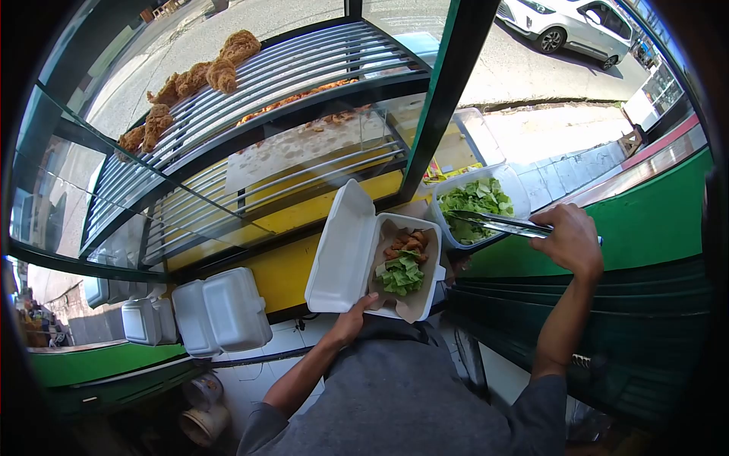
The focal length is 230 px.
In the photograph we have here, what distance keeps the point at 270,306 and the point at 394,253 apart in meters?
0.305

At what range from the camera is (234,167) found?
0.456m

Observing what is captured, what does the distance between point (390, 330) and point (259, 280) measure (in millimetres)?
318

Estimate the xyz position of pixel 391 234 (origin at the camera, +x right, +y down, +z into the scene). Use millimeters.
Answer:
(54, 18, 455)

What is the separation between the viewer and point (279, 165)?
0.435 meters

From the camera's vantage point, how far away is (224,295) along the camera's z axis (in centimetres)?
40.7

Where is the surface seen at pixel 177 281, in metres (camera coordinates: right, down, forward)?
(-0.489, 0.150, 0.456)

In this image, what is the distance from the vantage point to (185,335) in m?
0.397

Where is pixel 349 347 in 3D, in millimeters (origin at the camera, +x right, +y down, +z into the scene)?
(-28, 236, 405)

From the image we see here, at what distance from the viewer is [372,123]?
46.2cm

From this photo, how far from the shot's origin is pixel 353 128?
0.463m

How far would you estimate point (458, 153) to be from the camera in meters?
0.573

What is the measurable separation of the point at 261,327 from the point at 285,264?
6.26 inches

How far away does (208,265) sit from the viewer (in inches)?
18.15

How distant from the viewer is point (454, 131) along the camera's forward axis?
0.577 m
